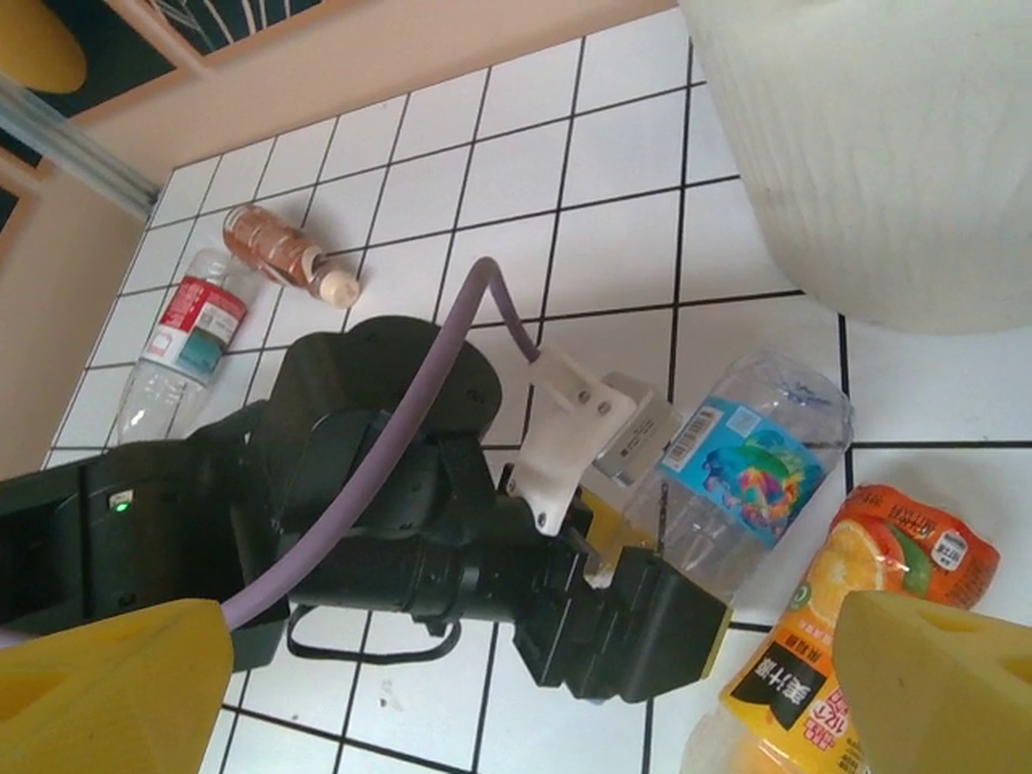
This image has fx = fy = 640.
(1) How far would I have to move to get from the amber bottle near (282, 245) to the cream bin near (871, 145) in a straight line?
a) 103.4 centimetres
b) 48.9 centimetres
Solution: b
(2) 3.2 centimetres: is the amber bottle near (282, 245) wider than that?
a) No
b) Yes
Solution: b
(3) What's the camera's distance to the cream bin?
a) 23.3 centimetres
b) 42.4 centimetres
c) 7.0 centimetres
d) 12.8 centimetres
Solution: a
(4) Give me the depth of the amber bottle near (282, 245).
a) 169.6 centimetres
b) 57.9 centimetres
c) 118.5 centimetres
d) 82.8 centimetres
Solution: b
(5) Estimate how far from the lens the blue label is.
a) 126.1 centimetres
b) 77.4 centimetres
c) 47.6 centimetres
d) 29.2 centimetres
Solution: d
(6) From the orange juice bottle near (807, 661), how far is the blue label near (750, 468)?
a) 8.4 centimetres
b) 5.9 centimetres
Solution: a
